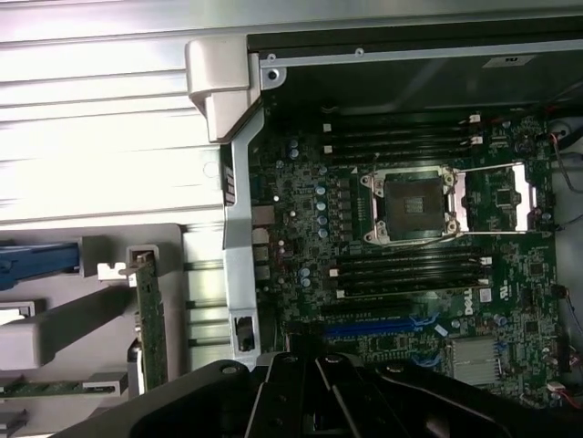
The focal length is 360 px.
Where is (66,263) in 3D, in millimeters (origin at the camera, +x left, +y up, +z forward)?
(194, -34, 308)

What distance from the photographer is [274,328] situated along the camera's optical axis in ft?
1.004

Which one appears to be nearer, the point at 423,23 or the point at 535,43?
the point at 535,43

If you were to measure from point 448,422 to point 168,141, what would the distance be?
34.9 cm

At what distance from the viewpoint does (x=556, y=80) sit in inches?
11.31

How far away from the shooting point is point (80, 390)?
0.342 m

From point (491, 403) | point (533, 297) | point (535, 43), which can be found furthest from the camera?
point (533, 297)

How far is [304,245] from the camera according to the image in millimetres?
351

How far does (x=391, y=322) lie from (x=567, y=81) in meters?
0.257

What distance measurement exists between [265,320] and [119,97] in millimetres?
268

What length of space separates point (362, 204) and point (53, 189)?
31.6cm

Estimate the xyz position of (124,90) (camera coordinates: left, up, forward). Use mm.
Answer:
(170, 136, 364)

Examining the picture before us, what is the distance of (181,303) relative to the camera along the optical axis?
1.200 ft

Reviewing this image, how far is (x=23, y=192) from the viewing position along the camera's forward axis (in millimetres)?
367

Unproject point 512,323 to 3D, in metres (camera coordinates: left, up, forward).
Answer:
(-0.223, -0.100, 0.357)

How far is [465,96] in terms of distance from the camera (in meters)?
0.318

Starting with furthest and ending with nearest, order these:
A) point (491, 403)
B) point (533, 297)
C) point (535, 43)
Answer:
point (533, 297), point (535, 43), point (491, 403)

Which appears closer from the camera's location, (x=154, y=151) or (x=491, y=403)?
(x=491, y=403)

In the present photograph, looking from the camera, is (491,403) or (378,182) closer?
(491,403)

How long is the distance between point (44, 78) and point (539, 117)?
19.88 inches

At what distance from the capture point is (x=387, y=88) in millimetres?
286

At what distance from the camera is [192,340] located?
371mm

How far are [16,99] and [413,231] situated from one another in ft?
1.390
